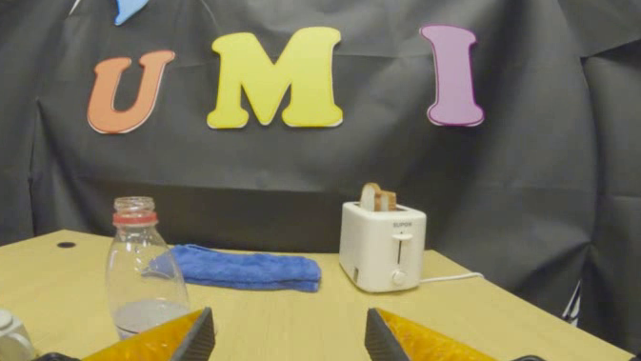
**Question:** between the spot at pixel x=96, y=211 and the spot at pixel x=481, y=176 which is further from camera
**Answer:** The spot at pixel x=96, y=211 is the more distant one.

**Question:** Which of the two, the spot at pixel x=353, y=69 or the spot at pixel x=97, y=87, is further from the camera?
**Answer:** The spot at pixel x=97, y=87 is the more distant one.

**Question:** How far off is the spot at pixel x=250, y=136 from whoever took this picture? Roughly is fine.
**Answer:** Close to 74 cm.

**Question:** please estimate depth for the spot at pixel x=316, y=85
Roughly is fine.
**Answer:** 72 cm from the camera.

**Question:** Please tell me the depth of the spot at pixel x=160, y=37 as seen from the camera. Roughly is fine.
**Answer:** Its depth is about 81 cm.

